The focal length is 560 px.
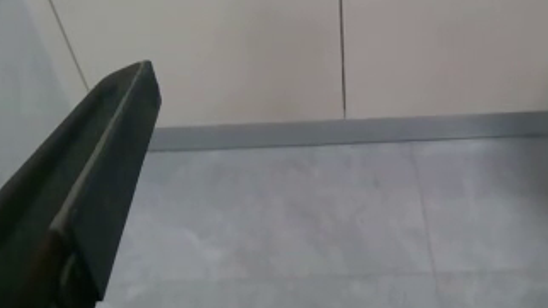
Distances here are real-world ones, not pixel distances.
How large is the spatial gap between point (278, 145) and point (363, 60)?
0.961ft

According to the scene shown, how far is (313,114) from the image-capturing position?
0.919 m

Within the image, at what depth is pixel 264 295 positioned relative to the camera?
83.4 cm

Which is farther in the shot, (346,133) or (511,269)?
(346,133)

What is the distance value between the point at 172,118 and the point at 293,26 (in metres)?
0.274

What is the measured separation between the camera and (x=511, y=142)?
100.5 centimetres

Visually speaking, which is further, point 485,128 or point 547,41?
point 485,128

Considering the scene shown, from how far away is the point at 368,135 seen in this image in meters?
1.033

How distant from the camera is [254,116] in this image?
926mm

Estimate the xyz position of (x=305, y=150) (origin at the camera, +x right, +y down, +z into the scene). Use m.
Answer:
(0.060, -0.008, 1.054)

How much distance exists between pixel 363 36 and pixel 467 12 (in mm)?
153

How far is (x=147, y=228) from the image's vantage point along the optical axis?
37.22 inches

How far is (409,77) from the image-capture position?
2.794 feet

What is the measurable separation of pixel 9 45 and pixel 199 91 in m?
0.276

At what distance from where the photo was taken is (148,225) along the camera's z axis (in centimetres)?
95.1

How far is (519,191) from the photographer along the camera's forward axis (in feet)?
3.012

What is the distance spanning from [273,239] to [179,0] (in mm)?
399

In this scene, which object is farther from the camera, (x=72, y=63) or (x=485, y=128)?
(x=485, y=128)

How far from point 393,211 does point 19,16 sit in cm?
63.6

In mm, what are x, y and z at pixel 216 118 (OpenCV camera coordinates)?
(-95, -61, 932)

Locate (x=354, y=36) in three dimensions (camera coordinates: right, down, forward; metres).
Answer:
(0.119, -0.174, 0.798)
